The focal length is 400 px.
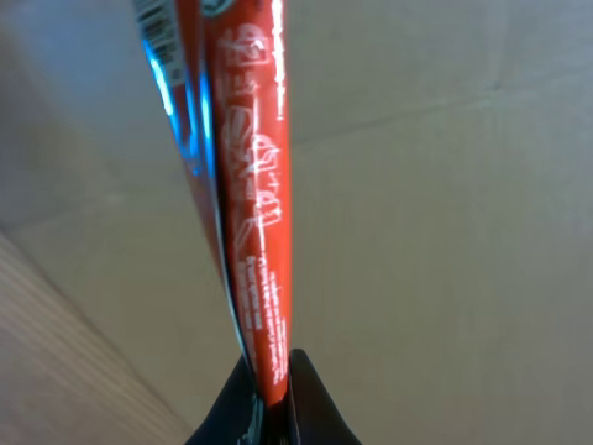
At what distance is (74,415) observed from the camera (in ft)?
1.176

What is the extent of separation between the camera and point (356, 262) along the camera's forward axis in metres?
0.387

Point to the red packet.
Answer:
(247, 186)

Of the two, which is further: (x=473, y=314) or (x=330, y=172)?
(x=473, y=314)

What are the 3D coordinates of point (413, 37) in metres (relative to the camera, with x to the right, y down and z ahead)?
(0.076, -0.121, 0.264)

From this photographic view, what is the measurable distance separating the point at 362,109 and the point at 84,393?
36.2cm

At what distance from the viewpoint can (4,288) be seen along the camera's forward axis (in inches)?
12.70

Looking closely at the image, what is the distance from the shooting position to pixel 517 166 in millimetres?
319

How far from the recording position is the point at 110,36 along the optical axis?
26.7 centimetres

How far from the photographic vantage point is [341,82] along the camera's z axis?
284 millimetres

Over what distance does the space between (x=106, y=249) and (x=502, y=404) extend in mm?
514

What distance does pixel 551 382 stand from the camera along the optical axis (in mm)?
485

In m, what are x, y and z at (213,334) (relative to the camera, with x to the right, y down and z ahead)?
(-0.097, 0.129, 0.460)

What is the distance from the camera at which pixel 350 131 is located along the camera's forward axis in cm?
30.6

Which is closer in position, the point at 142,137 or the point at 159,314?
the point at 142,137

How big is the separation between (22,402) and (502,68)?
44.2cm

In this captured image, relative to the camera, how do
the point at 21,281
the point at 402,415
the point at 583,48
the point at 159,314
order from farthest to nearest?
the point at 402,415 > the point at 159,314 > the point at 21,281 > the point at 583,48

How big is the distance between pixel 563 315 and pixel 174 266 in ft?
1.316
